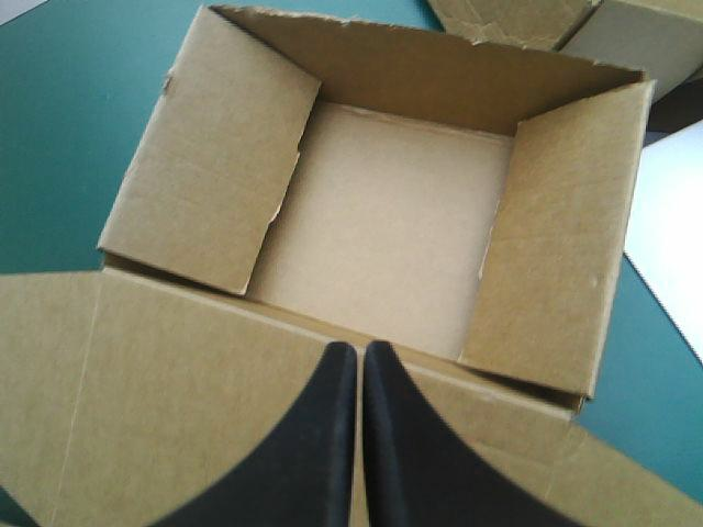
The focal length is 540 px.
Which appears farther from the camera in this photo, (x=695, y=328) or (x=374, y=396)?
(x=695, y=328)

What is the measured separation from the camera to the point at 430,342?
34.7cm

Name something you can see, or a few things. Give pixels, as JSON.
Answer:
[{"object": "lid", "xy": [165, 374]}, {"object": "tray", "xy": [386, 219]}]

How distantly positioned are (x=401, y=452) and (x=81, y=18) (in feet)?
1.86

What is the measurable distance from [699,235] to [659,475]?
0.523 feet

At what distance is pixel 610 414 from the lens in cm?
34.1

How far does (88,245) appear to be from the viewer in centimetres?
44.7

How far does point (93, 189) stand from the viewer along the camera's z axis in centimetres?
46.3

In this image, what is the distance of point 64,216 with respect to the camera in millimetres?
457

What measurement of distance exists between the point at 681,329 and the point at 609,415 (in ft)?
0.24

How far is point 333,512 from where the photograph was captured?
0.203 ft

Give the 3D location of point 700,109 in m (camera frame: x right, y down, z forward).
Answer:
(0.255, -0.094, 0.399)

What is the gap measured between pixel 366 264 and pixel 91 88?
31.1cm

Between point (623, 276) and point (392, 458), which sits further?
point (623, 276)

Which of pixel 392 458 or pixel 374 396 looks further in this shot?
pixel 374 396

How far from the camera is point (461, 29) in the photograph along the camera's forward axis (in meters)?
0.44

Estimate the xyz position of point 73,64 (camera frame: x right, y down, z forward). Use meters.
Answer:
(-0.255, -0.160, 0.504)

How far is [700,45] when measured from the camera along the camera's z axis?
0.34 metres
